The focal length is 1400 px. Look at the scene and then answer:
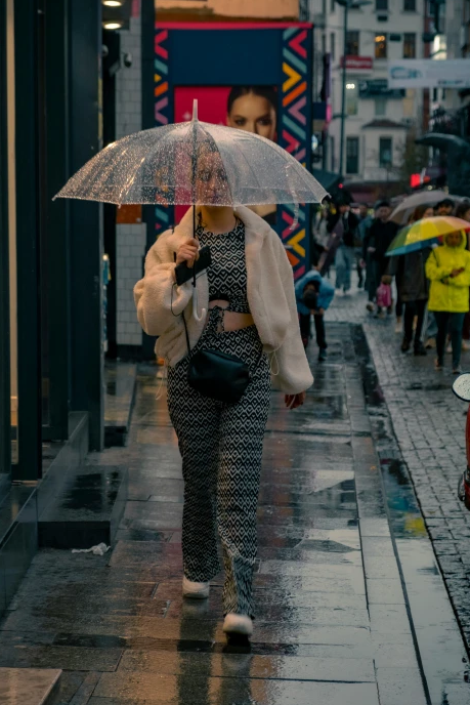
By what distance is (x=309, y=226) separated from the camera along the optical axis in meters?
17.9

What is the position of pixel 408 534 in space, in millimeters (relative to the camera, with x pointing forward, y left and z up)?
(7729, -958, -1007)

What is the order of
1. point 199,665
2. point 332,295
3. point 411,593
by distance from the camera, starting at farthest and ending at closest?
1. point 332,295
2. point 411,593
3. point 199,665

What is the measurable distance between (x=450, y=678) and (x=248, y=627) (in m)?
0.79

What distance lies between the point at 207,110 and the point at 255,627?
12277 mm

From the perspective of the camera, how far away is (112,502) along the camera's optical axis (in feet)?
23.8

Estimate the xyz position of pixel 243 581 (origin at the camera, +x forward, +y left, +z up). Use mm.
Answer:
(5522, -32, -906)

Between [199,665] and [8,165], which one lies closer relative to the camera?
[199,665]

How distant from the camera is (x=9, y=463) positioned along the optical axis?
6.66 meters

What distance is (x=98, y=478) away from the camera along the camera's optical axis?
25.9ft

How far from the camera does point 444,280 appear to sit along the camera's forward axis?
50.4 ft

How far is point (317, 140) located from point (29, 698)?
3985 cm

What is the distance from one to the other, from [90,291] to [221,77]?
8.63 meters

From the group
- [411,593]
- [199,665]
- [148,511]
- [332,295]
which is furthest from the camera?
[332,295]

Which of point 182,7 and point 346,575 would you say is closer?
point 346,575

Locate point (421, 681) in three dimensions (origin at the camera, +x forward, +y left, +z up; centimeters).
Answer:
(514, -69, -121)

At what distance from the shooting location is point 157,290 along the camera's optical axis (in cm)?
558

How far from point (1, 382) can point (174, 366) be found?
1.05 m

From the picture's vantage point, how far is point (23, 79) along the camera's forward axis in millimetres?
6783

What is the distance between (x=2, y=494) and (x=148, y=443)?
3.77 m

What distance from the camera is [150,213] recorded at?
15.5 m

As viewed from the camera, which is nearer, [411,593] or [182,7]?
[411,593]

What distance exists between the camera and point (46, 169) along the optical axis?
8.59 meters
